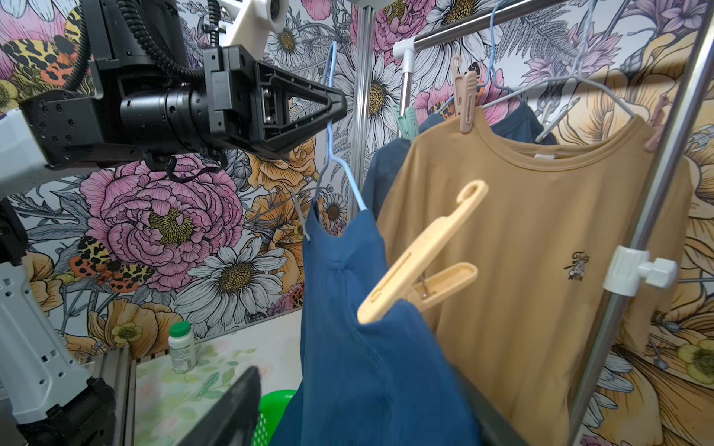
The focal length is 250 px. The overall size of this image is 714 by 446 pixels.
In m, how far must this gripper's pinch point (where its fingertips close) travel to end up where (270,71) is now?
0.221

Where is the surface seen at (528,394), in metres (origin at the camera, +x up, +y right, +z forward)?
(-0.212, 0.251, 0.351)

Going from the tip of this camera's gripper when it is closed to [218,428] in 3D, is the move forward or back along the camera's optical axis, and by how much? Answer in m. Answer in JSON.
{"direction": "back", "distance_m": 0.026}

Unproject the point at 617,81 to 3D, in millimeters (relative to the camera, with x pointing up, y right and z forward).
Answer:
(245, 459, 430)

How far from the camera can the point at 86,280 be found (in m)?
0.575

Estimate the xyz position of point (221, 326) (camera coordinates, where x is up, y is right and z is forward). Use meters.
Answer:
(-0.274, -0.407, 0.789)

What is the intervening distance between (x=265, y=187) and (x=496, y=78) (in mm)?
665

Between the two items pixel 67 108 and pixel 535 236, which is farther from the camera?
pixel 535 236

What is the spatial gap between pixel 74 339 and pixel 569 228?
99.6 cm

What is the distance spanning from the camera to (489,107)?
592mm

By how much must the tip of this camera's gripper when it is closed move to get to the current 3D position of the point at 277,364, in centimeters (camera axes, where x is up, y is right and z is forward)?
(-25.9, -18.4, 53.4)

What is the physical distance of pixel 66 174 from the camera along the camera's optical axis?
237 mm

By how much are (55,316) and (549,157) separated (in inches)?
38.50

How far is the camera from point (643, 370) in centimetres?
43.4

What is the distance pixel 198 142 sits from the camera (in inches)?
8.77

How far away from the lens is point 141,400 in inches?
20.45

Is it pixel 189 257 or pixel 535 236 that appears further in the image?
pixel 189 257

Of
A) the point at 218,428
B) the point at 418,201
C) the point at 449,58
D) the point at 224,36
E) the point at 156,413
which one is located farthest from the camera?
the point at 449,58

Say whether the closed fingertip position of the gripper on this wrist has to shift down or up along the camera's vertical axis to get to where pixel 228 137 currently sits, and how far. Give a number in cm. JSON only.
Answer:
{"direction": "up", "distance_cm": 12.2}

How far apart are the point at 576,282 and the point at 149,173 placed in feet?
2.797

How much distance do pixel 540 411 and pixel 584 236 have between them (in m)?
0.232

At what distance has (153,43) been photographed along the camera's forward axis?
20.1 centimetres

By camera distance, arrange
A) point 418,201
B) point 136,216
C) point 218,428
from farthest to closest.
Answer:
1. point 136,216
2. point 418,201
3. point 218,428

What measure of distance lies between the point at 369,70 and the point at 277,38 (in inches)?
12.58

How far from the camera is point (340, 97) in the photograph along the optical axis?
0.729 feet

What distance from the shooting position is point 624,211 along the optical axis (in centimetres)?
32.3

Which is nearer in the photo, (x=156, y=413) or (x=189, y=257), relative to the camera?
(x=156, y=413)
